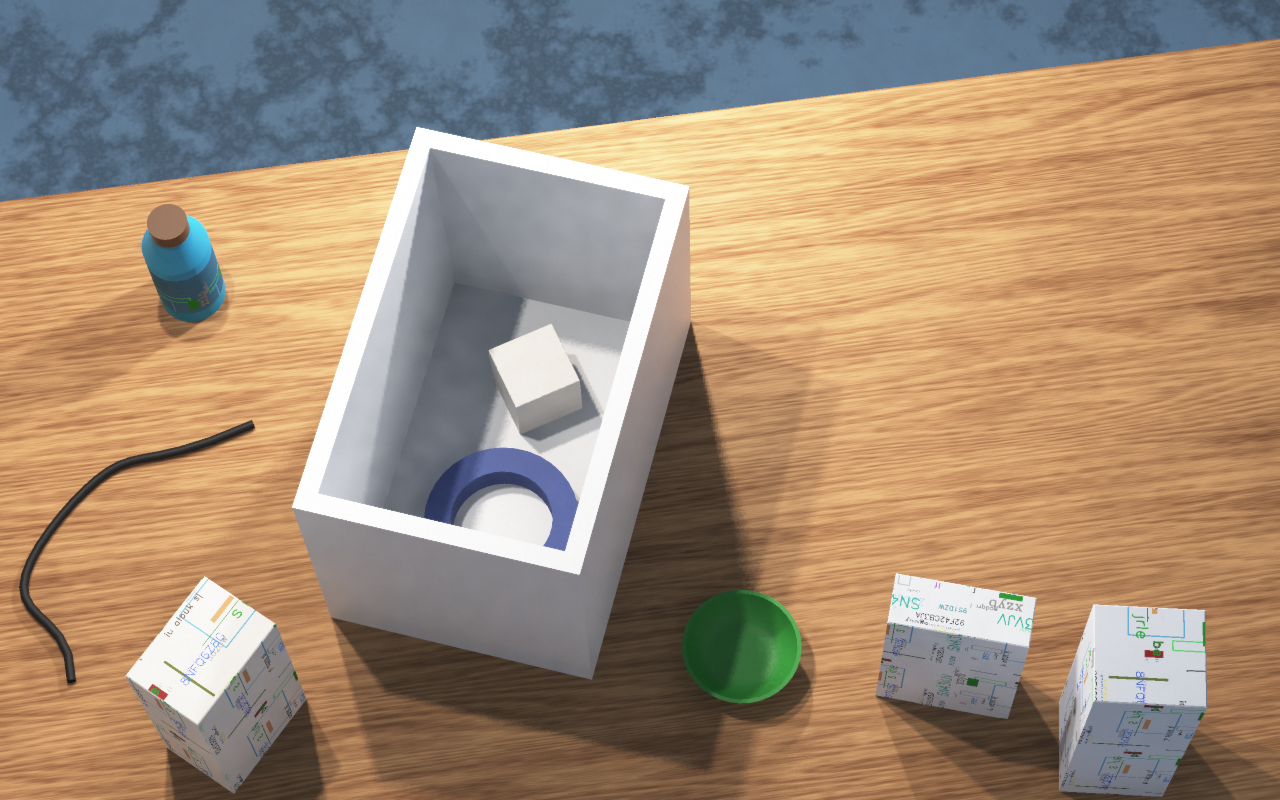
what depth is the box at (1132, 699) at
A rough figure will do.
roughly 1.9 metres
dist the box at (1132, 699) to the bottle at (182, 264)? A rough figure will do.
roughly 0.8 metres
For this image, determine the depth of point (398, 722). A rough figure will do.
roughly 2.1 metres
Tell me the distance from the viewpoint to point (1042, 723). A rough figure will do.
roughly 2.1 metres
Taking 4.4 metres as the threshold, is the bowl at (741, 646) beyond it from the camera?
no
